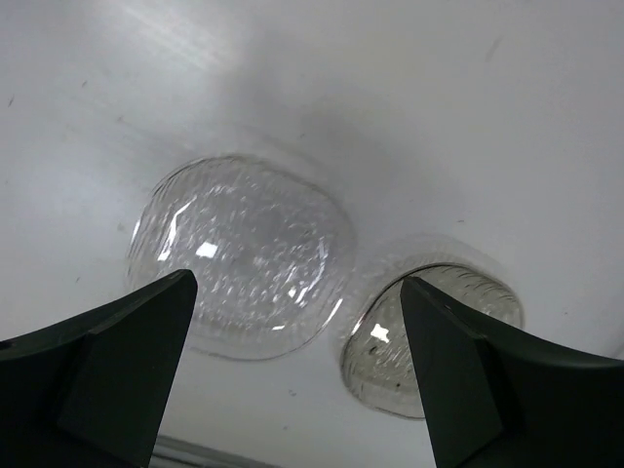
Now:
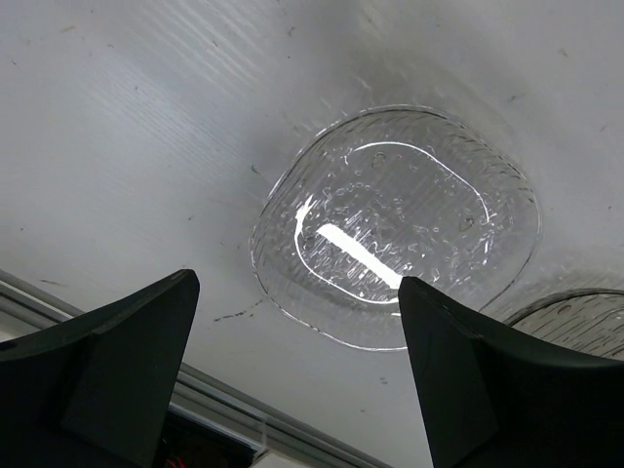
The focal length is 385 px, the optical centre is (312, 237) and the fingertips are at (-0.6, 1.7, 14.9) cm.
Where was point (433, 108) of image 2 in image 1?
[242, 153]
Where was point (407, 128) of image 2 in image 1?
[228, 171]
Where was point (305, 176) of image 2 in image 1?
[157, 221]
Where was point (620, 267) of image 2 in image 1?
[442, 245]
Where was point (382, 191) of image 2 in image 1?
[225, 222]
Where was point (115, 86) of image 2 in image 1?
out of view
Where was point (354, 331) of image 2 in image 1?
[229, 346]
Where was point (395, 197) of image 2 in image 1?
[237, 225]
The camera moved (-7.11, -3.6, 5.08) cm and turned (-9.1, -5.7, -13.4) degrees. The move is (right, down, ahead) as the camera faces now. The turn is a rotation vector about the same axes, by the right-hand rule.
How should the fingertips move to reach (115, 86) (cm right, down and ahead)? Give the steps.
Match in image 1: out of view, so can't triangulate
Estimated depth ≈ 18.2 cm
Right of the camera ≈ -9.4 cm
Down from the camera ≈ -7.3 cm
Offset = (right, down, depth) - fingertips = (-9.4, -7.3, 18.2) - (-0.6, 1.7, 14.9) = (-8.8, -9.0, 3.3) cm
Between the fingers? no
